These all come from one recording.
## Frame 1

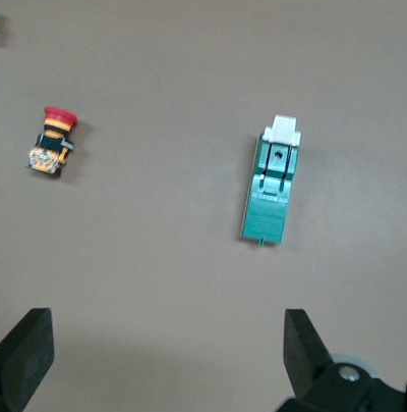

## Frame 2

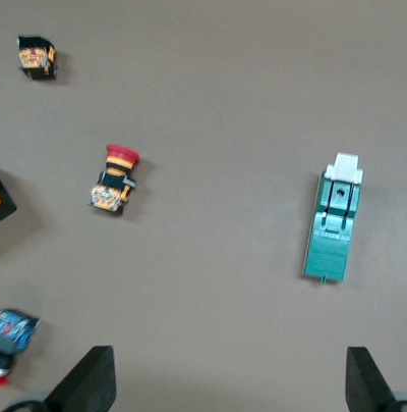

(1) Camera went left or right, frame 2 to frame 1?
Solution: Right
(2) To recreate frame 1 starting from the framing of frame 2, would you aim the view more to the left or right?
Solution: Right
